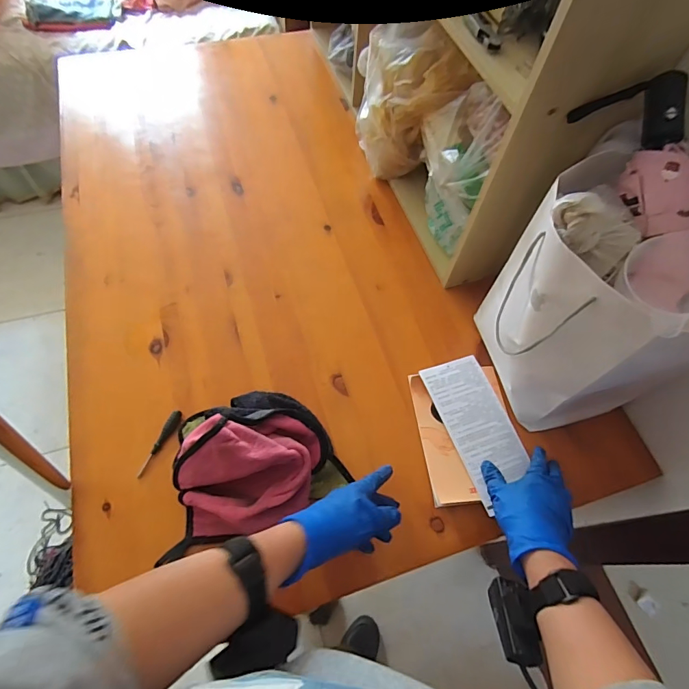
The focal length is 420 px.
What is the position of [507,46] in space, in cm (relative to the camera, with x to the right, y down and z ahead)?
(18.3, -33.3, 47.4)

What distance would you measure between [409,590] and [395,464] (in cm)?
69.9

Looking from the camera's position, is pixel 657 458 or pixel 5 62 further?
pixel 5 62

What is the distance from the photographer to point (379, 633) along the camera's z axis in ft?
3.447

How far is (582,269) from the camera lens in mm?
382

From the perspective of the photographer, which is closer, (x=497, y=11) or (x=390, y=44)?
(x=497, y=11)

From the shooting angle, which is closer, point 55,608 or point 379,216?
point 55,608

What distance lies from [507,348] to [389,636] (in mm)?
884

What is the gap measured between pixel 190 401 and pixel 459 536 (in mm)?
394

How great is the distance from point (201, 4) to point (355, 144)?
3.713 feet

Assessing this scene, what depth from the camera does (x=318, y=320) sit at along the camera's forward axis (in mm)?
661

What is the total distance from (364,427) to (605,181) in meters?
0.403

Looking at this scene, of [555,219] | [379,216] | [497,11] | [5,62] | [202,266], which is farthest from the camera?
[5,62]

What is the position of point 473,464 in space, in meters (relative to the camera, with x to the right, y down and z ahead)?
(0.168, 0.156, 0.552)

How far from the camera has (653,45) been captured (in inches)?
16.13

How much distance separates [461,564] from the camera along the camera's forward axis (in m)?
1.063

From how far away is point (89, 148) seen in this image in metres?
0.793

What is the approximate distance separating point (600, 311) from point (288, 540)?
344 millimetres

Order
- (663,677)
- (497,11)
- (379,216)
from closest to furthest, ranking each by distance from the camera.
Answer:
(497,11) → (379,216) → (663,677)

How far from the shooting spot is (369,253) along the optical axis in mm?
725

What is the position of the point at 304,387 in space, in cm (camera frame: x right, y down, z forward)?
(-5.7, 6.2, 60.7)

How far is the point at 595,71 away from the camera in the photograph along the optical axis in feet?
1.368

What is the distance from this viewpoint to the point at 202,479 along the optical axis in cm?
48.5
